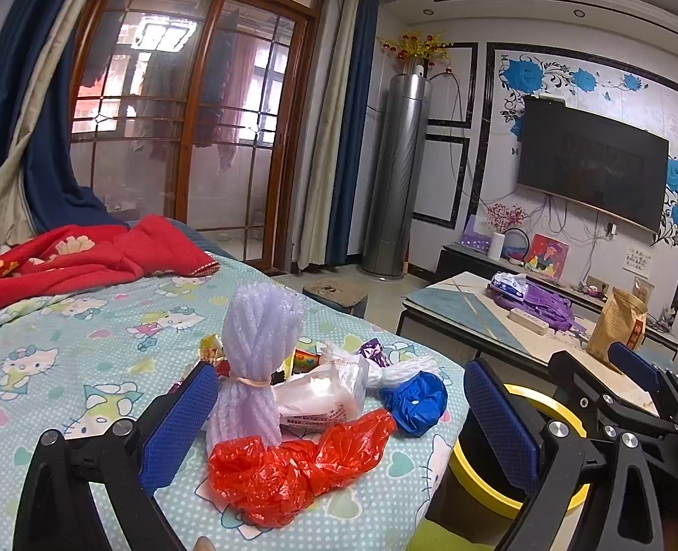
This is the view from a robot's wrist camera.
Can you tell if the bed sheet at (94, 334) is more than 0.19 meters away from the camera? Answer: yes
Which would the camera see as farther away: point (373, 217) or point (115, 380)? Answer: point (373, 217)
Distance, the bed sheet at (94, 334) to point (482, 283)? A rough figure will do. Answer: 1.5 meters
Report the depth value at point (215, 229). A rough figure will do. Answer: 2.0 meters
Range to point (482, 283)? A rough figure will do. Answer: 1.4 meters
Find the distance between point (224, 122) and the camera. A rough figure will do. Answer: 1.7 meters
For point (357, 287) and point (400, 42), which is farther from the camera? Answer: point (400, 42)
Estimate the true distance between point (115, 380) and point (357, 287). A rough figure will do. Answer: 1.4 meters
